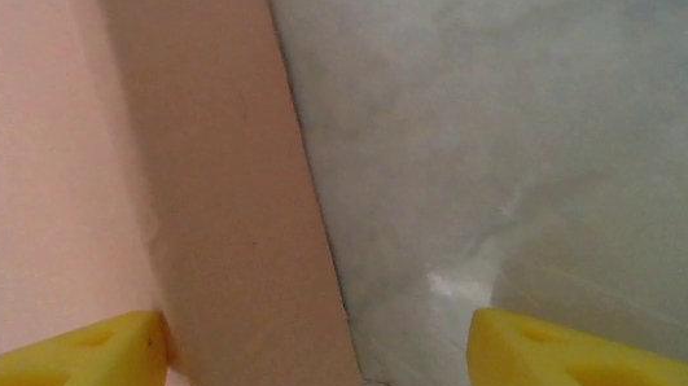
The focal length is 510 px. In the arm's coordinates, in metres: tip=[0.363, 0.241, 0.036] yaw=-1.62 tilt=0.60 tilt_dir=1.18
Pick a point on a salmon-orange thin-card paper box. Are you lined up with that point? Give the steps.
Salmon-orange thin-card paper box: pixel (103, 157)
Where the gripper would land if it went straight down: (374, 280)
Error right in the image ~ -0.028 m
Error up in the image ~ 0.036 m
Image right, in the arm's axes = (cos(yaw), sin(yaw)) = (cos(-1.62), sin(-1.62)) = (-0.049, -0.999)
Image up, in the arm's axes = (-sin(yaw), cos(yaw)) = (0.999, -0.049)
Move = error right * image right + error up * image up = -0.028 * (-0.049, -0.999) + 0.036 * (0.999, -0.049) = (0.037, 0.026) m
Goal = tip + move = (0.363, 0.241) + (0.037, 0.026) = (0.400, 0.267) m
Distance to move = sqrt(0.037**2 + 0.026**2) = 0.045 m
Lined up (within 0.02 m)? 0.045 >= 0.02, so no
